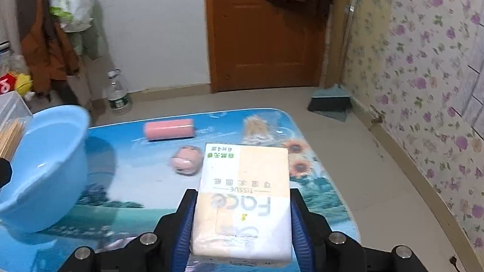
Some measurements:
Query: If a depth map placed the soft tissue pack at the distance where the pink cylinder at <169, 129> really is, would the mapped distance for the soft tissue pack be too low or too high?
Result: Too high
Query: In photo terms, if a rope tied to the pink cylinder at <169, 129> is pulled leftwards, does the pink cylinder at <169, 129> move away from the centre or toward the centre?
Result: Away from the centre
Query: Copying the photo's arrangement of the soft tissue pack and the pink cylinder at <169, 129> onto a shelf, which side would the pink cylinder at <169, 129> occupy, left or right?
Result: Left
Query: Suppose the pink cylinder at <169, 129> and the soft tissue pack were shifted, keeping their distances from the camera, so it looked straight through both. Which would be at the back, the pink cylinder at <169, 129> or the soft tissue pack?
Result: The pink cylinder
